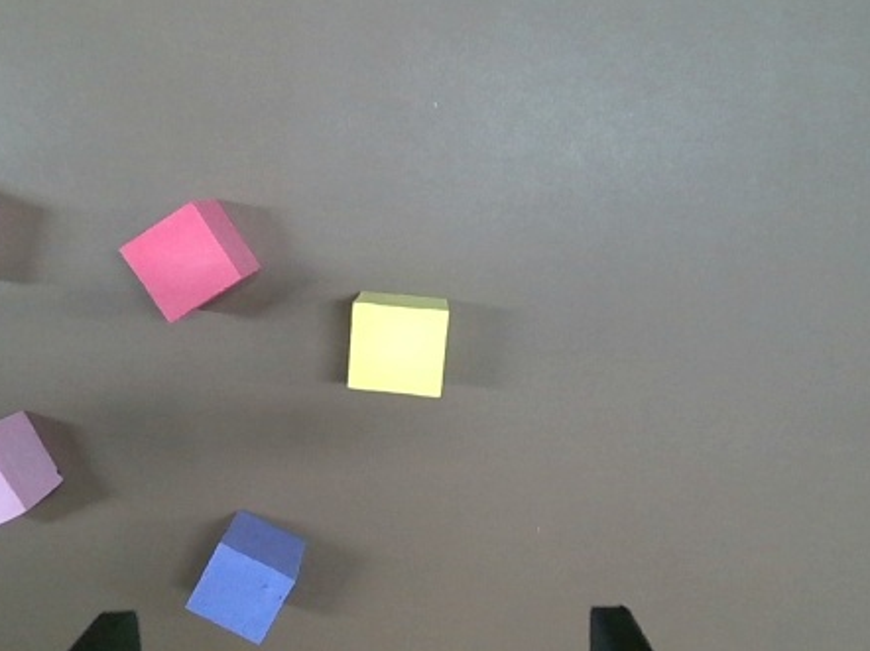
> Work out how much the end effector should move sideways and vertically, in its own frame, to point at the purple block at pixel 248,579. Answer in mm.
Move the gripper 105 mm to the left and 151 mm down.
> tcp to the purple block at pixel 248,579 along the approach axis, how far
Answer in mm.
That'd be 359 mm.
